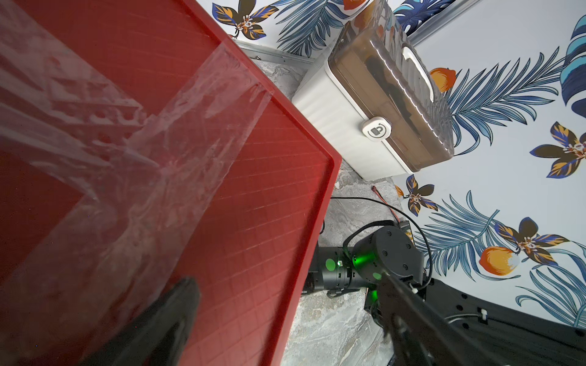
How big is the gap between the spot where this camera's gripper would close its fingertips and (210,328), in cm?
4.8

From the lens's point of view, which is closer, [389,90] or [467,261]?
[389,90]

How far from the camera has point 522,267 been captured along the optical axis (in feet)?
1.801

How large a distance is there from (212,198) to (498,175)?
0.761 meters

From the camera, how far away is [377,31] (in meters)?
0.326

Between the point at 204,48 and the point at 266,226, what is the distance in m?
0.125

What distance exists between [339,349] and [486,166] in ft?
1.965

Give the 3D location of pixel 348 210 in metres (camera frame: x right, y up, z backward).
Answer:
(0.145, -0.084, -0.497)

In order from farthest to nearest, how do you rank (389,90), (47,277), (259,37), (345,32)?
(259,37), (345,32), (389,90), (47,277)

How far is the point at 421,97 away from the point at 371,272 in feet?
1.026

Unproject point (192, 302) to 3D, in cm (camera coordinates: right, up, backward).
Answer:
(-4.3, -5.4, -9.2)

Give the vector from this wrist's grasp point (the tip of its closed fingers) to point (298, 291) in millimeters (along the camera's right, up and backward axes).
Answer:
(7, -24, -43)

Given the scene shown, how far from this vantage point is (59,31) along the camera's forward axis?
3.80 inches

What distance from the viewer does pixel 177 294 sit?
80mm

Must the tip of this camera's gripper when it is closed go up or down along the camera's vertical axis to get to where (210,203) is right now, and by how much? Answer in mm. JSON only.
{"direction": "up", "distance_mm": 34}

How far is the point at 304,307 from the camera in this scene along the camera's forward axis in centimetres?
36.8

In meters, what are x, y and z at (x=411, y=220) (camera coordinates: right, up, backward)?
(0.404, -0.144, -0.669)

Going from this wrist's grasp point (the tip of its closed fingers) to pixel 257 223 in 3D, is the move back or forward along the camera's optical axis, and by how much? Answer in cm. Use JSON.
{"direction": "forward", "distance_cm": 4.2}

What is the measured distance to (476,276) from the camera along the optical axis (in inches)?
24.59

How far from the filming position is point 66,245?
0.282ft

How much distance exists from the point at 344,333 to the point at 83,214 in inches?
18.60

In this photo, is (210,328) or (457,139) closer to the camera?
(210,328)

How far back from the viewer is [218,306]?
0.111 meters

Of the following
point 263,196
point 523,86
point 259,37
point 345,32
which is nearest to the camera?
point 263,196

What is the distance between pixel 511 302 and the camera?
0.573 meters

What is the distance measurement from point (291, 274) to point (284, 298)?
1.4 centimetres

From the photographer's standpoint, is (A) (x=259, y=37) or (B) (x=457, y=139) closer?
(A) (x=259, y=37)
